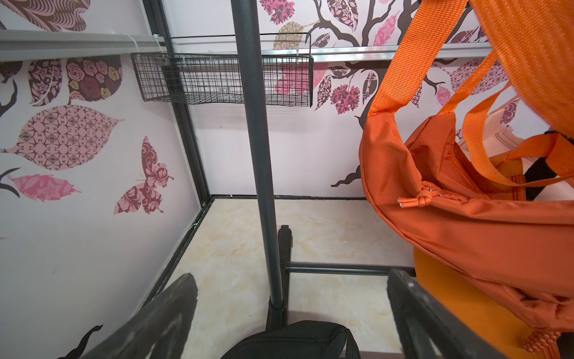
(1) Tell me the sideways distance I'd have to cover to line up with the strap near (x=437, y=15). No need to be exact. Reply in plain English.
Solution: The lateral shift required before the jaws line up with the strap near (x=437, y=15) is 135 mm to the right.
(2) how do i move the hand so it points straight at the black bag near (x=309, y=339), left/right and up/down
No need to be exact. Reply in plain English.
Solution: To line the gripper up with the black bag near (x=309, y=339), it should move 32 mm to the right and 268 mm down.
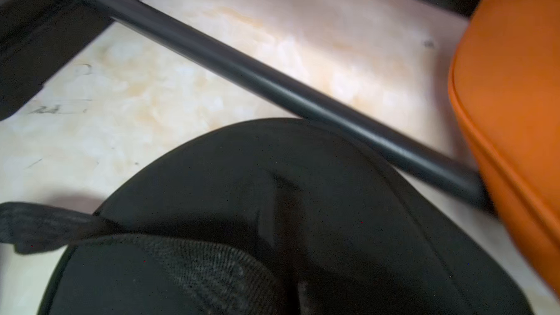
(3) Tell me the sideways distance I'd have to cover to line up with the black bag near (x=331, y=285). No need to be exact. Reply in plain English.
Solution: The lateral shift required before the jaws line up with the black bag is 29 mm to the right.
